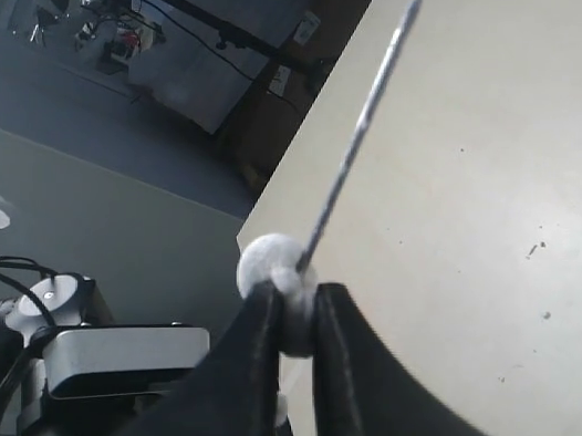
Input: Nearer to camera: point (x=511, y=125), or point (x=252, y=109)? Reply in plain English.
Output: Between point (x=511, y=125) and point (x=252, y=109), the one that comes first in depth is point (x=511, y=125).
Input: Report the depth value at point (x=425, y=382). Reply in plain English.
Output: The camera depth at point (x=425, y=382) is 0.439 m.
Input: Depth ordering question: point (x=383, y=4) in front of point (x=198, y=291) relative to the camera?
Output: Yes
